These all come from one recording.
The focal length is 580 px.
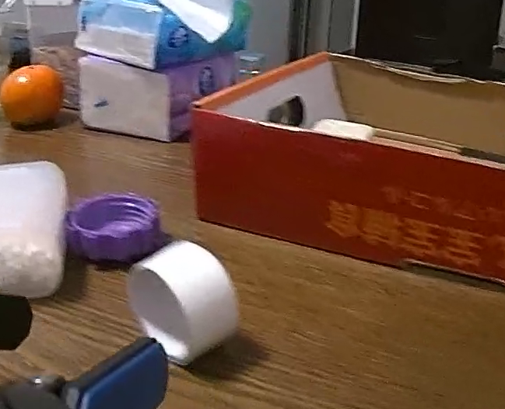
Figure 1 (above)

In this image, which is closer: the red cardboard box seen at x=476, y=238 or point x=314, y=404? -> point x=314, y=404
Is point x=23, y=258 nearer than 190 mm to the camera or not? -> no
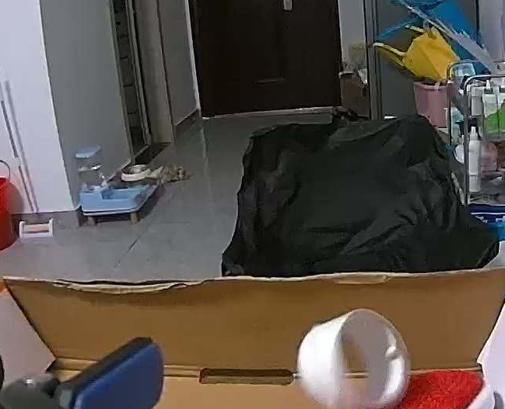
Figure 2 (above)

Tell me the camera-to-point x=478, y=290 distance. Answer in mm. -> 293 mm
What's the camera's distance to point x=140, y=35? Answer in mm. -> 3708 mm
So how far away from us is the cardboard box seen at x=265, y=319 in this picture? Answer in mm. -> 326 mm
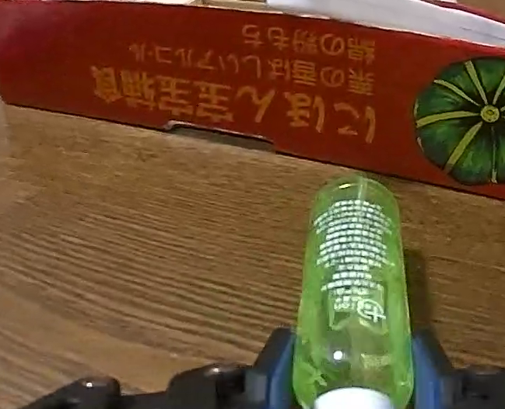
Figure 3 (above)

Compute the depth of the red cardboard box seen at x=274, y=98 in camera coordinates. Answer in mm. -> 254 mm
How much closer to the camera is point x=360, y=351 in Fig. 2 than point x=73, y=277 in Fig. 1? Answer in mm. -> 46 mm
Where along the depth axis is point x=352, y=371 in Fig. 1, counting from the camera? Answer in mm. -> 232 mm
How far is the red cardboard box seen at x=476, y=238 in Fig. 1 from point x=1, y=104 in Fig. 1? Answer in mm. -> 442 mm
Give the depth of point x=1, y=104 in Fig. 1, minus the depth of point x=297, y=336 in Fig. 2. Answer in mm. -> 187 mm
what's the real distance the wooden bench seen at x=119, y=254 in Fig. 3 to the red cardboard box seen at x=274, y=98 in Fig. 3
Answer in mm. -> 96 mm
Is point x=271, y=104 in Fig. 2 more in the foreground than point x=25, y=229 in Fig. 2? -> no
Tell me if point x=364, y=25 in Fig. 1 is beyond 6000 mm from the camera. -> no
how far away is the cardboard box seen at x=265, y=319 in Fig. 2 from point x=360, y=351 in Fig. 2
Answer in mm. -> 88 mm
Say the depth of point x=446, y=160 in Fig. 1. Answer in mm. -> 266 mm
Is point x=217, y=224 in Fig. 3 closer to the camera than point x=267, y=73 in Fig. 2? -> yes
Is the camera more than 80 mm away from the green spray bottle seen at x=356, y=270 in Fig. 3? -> yes
